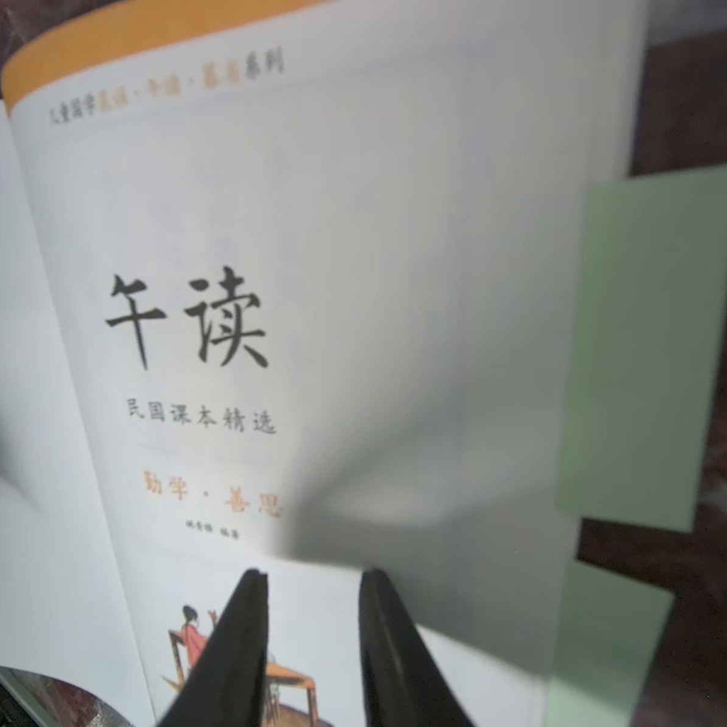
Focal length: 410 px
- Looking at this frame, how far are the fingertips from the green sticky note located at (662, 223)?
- about 9.2 cm
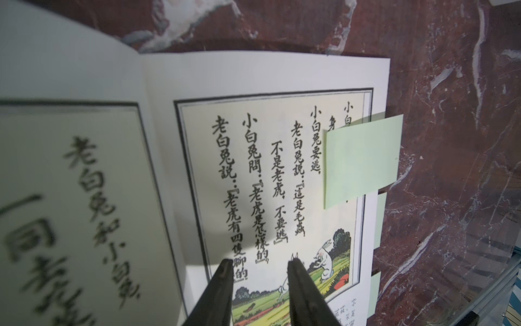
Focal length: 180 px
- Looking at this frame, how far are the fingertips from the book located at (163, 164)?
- about 6.7 cm
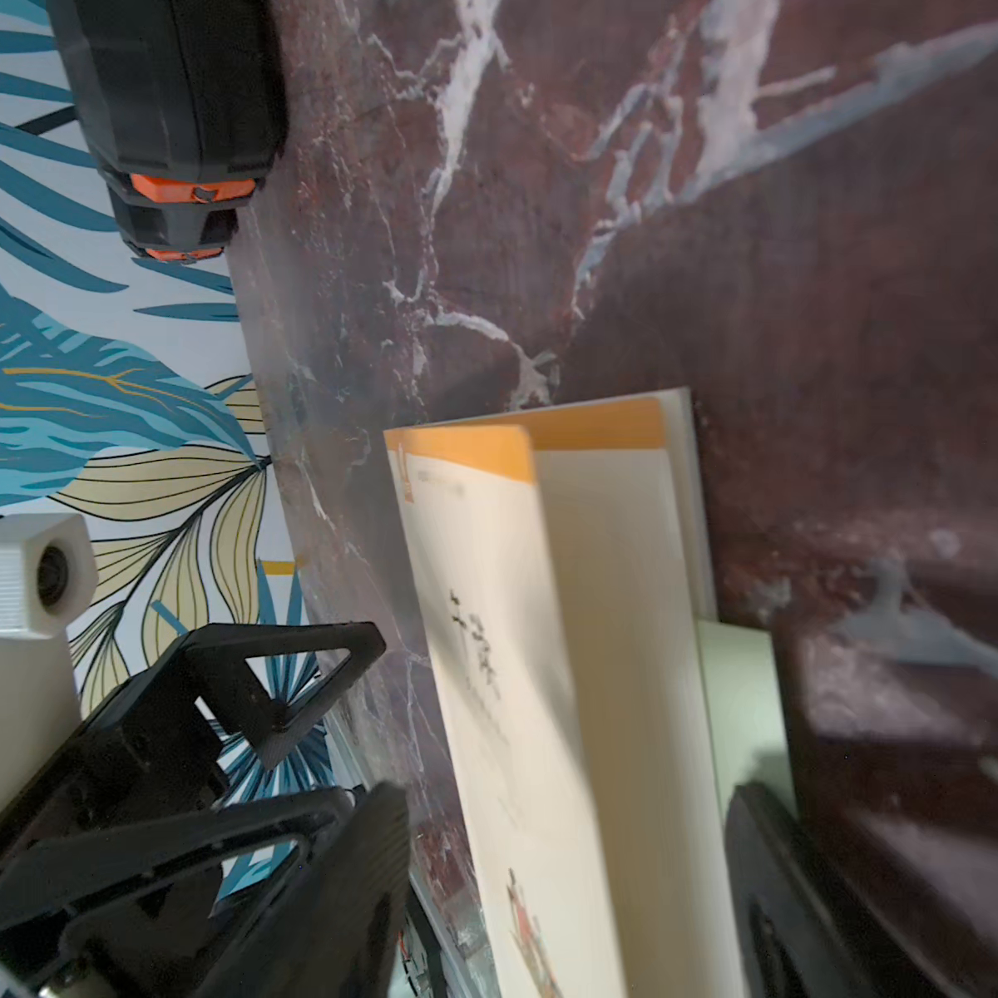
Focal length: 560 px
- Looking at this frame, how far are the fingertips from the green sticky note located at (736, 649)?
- about 3.8 cm
